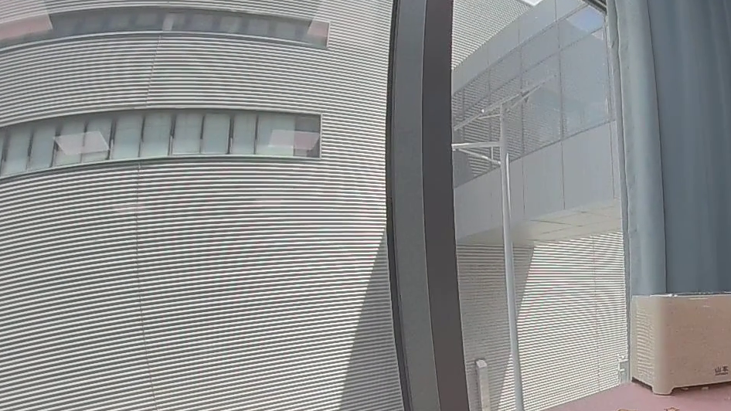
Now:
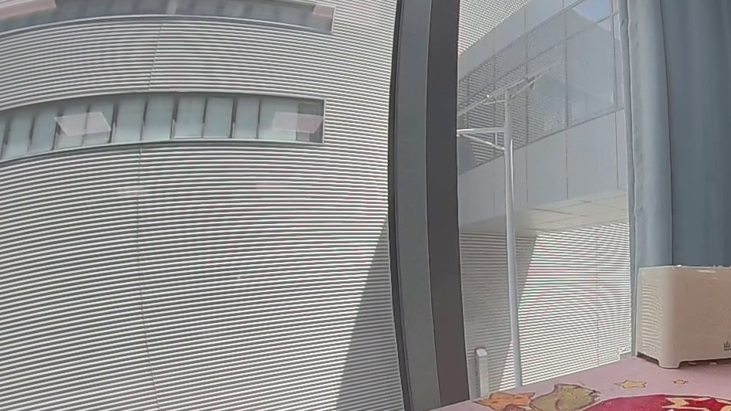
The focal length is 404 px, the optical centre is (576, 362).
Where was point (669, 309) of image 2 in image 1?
[661, 336]
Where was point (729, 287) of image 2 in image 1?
[719, 313]
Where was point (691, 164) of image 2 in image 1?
[683, 185]
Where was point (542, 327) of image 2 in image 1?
[540, 349]
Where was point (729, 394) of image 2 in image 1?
out of view
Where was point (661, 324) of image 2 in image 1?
[654, 349]
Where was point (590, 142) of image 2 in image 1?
[584, 164]
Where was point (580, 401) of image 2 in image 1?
out of view
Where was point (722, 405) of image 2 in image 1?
out of view
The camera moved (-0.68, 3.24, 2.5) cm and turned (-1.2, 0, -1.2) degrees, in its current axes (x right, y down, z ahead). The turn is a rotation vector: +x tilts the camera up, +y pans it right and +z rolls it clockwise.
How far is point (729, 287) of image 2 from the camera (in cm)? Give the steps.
Match in image 1: (719, 313)
Lens distortion: too large to triangulate
Estimated depth ≈ 62.9 cm
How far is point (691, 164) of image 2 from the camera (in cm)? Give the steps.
Match in image 1: (683, 185)
Lens distortion: too large to triangulate
Estimated depth ≈ 101.5 cm
